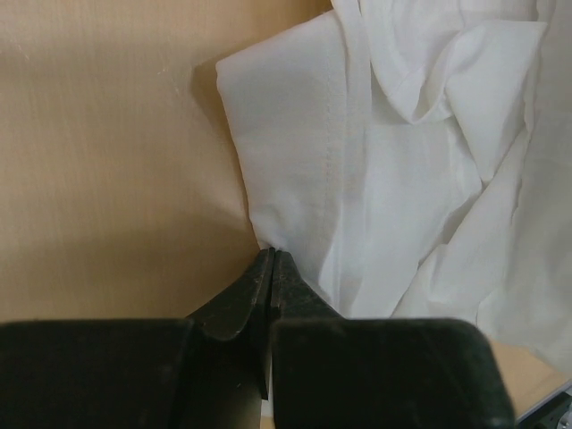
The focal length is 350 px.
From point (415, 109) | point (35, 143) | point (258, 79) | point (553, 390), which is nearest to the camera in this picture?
point (35, 143)

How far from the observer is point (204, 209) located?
12.8 cm

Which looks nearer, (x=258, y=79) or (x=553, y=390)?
(x=258, y=79)

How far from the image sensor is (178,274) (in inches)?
5.12

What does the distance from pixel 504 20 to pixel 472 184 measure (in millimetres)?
79

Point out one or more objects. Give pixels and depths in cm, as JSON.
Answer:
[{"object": "shirt", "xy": [393, 179], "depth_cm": 16.3}]

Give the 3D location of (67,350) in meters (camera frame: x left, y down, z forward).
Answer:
(0.020, 0.012, 0.032)

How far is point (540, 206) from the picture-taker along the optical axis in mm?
196

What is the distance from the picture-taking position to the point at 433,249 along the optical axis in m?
0.190

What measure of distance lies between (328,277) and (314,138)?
0.198ft

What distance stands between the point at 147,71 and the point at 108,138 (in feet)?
0.076

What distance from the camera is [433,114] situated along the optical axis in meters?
0.158

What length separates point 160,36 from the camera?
0.104 m

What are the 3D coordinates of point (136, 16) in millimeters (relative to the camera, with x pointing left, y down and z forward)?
(44, -59, 100)

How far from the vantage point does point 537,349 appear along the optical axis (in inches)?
8.73

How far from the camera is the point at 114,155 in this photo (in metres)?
0.108

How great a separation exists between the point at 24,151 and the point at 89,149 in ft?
0.053

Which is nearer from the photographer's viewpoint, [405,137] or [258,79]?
[258,79]
